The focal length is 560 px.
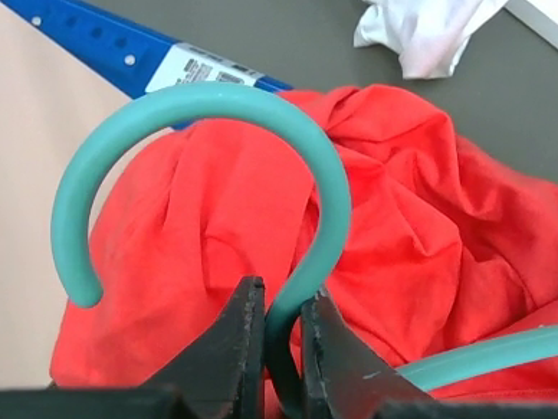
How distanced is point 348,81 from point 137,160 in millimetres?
171

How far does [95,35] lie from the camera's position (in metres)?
0.43

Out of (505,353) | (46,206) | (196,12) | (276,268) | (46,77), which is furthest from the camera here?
(196,12)

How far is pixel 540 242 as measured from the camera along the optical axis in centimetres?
32.9

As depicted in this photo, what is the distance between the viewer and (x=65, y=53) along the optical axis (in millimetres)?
394

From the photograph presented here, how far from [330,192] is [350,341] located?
0.096 feet

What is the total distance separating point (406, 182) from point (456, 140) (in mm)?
53

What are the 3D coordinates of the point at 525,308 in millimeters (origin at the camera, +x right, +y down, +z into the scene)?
(141, 57, 318)

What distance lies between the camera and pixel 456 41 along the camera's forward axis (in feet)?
1.13

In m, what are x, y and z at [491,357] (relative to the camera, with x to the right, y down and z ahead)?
(0.056, 0.039, 0.146)

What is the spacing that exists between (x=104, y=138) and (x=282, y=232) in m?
0.19

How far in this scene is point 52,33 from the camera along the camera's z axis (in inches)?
16.91

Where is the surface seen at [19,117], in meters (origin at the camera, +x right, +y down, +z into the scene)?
(-0.176, -0.062, 0.380)

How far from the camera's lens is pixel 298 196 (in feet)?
0.93

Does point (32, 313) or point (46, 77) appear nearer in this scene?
point (32, 313)

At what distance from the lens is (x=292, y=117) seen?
4.01 inches

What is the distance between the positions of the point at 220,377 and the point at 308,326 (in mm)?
31

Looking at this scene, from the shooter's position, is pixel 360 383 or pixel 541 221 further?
pixel 541 221

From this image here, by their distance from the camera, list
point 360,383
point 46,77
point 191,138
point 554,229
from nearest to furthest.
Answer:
1. point 360,383
2. point 191,138
3. point 554,229
4. point 46,77

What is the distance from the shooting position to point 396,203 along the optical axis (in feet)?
1.03

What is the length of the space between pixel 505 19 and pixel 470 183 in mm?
169

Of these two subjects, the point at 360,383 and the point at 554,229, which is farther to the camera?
the point at 554,229

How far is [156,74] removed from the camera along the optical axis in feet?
1.35
